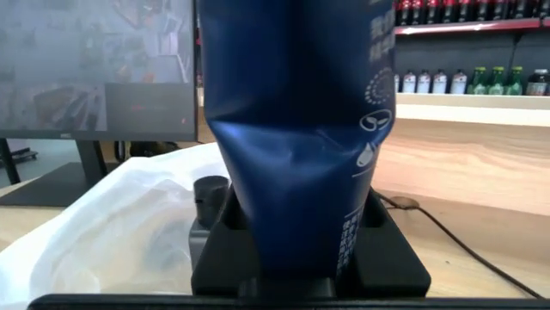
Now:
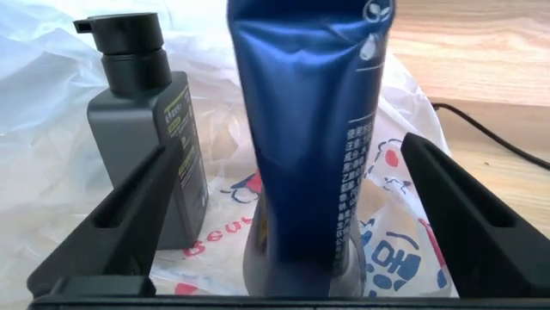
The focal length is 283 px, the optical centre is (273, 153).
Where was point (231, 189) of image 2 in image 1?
hidden
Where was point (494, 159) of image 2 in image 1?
[453, 258]
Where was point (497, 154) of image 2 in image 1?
[456, 254]
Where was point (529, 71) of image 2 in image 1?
[486, 181]
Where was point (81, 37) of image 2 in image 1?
[174, 182]
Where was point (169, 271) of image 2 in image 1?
out of view
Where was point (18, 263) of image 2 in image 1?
out of view
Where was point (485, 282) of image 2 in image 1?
on the gripper
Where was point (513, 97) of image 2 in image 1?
[478, 200]
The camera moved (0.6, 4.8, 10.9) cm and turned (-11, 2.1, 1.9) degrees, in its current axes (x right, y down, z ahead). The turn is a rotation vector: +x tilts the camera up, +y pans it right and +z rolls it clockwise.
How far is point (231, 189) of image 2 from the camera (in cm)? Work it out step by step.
In image 1: hidden, so can't triangulate
Depth ≈ 23.1 cm
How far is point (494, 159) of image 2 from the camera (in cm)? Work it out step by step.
In image 1: (453, 258)
Lens distortion: small
Corrected for the turn = (453, 258) rotated by (11, -2.1, -1.9) degrees = (433, 193)
Shift in x = 433 − 494 = -61 px
Pixels from centre = 433 − 273 = 160 px
Depth = (focal length × move right − pixels from centre × move ahead) / shift = (283 × 0.6 − 160 × 10.9) / (-61) = (169.8 − 1744) / (-61) = -1574.2 / (-61) = 25.8 cm
